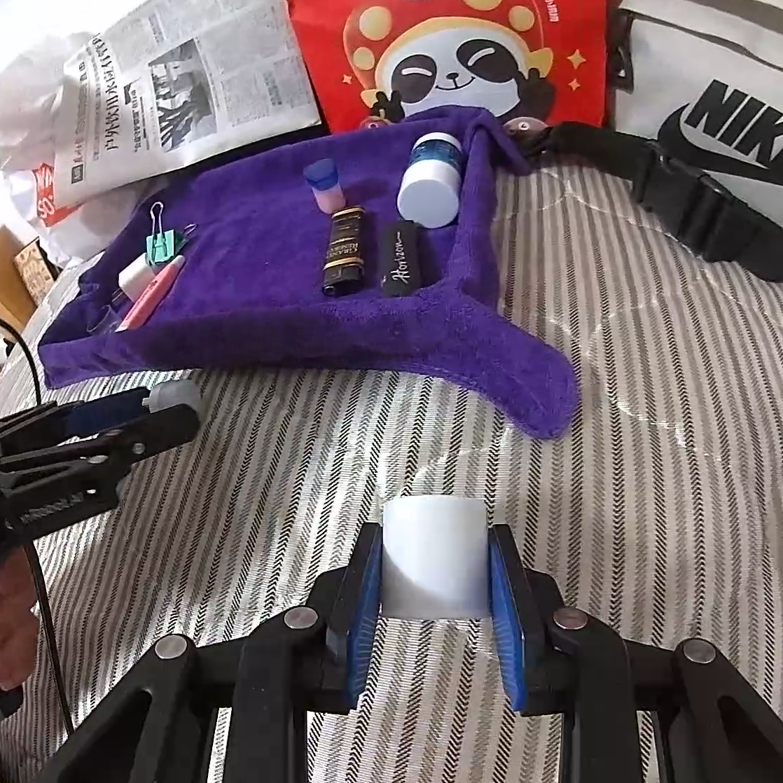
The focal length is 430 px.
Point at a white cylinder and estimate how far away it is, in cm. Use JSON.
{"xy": [435, 536], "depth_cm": 10.4}
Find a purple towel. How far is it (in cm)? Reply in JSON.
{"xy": [245, 299], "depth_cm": 23.8}
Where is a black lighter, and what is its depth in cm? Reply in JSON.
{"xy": [342, 277], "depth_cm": 21.3}
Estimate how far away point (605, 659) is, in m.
0.064
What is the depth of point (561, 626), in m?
0.075
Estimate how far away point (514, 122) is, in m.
0.261
